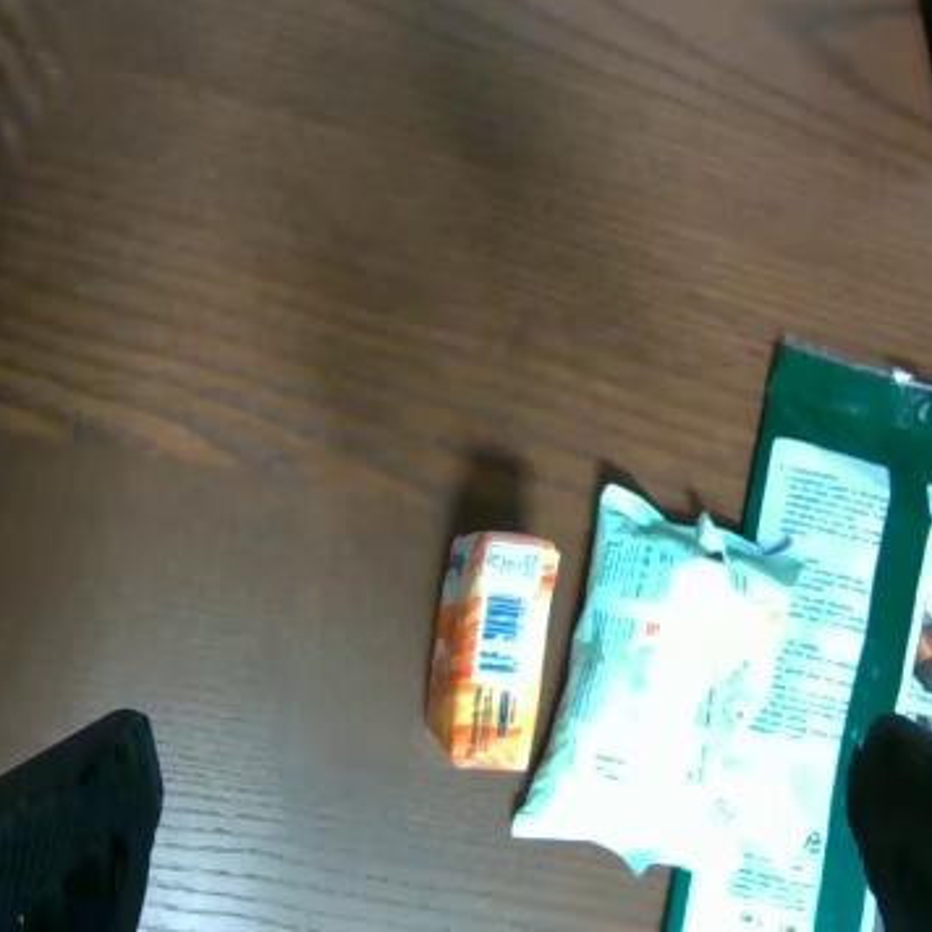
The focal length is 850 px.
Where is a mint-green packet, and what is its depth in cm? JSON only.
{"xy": [914, 475], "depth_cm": 35.5}
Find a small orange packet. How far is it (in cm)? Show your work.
Position in the image: (501, 569)
Endpoints: (473, 765), (506, 532)
Apparent span = √((506 − 473)² + (765 − 532)²) = 235 px
True span ≈ 7.4 cm
Depth = focal length × true span ÷ apparent span = 850 × 7.4 ÷ 235 = 26.8 cm
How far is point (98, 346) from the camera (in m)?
0.31
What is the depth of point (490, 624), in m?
0.27
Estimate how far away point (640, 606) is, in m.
0.31
